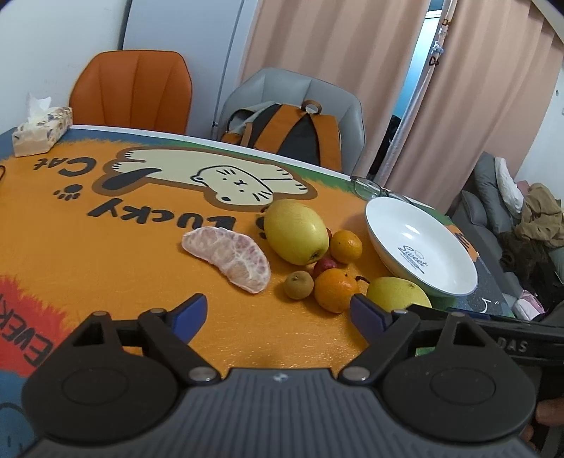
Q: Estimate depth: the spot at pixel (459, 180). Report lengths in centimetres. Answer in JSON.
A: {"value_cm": 169.5}
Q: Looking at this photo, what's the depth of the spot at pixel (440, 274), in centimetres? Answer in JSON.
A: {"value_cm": 33.8}
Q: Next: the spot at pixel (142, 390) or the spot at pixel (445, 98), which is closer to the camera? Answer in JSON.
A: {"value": "spot at pixel (142, 390)"}
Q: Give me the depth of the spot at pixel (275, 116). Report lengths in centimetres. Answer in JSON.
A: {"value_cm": 72.3}
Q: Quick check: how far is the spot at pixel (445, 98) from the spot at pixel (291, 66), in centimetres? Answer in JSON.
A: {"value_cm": 101.2}
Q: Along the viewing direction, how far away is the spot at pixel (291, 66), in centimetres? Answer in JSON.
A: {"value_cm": 125.9}
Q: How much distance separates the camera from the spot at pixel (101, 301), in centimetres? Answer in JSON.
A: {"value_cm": 18.0}
